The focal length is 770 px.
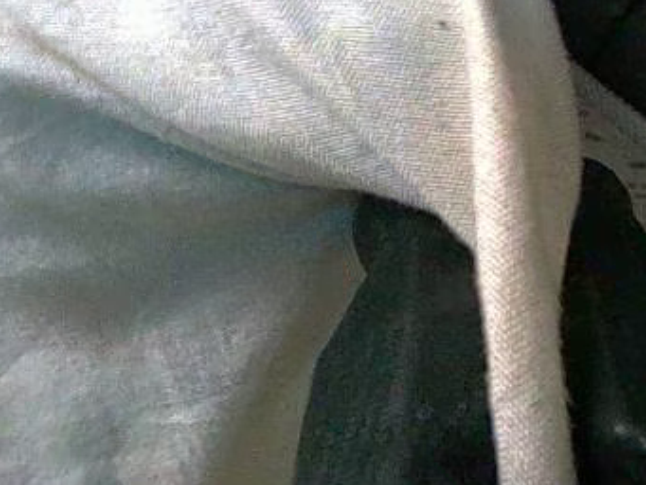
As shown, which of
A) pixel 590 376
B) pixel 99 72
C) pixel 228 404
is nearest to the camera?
pixel 590 376

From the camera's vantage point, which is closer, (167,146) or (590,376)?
(590,376)

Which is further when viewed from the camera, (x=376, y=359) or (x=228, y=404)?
(x=228, y=404)

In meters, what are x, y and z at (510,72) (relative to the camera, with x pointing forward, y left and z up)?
(0.062, -0.015, 0.014)

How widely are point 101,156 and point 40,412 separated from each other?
0.034 meters

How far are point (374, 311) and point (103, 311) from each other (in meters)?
0.044

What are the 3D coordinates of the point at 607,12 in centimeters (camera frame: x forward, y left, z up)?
(31.6, -12.3, 9.9)

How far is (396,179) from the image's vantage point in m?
0.068

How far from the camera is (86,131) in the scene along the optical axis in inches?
3.37

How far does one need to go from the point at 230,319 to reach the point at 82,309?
0.67 inches

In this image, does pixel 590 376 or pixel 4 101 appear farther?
pixel 4 101

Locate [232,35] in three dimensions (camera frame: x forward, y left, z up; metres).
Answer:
(0.075, 0.009, 0.020)

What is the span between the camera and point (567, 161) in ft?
0.215

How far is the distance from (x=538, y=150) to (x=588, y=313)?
14 millimetres

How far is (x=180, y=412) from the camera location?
4.06 inches

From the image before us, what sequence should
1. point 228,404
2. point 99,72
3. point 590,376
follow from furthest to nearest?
point 228,404, point 99,72, point 590,376

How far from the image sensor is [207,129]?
0.078 m

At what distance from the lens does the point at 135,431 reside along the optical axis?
0.104m

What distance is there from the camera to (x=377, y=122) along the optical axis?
0.067 m

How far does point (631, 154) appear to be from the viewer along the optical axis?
290 millimetres

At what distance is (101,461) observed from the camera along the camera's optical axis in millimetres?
105
